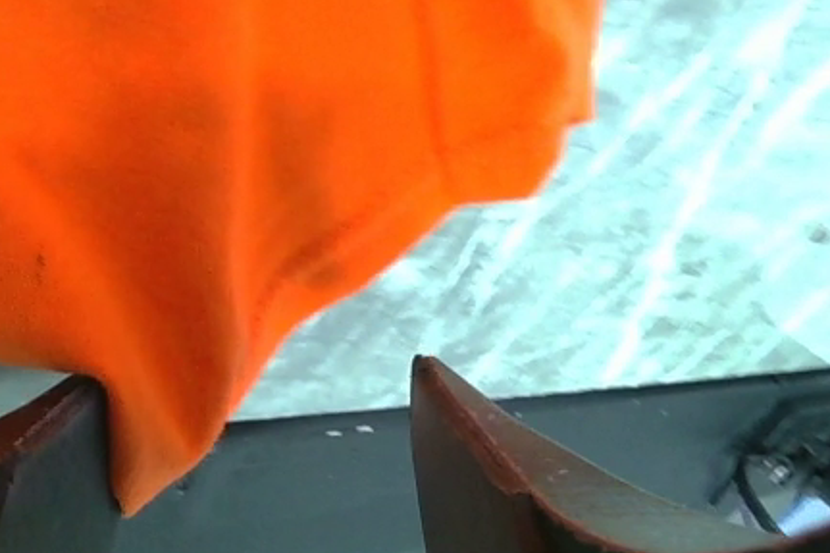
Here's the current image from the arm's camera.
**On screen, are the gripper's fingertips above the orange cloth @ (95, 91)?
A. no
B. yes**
A. no

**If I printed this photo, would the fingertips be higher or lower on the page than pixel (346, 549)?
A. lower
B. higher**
B. higher

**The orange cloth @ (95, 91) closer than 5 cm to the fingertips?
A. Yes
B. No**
B. No

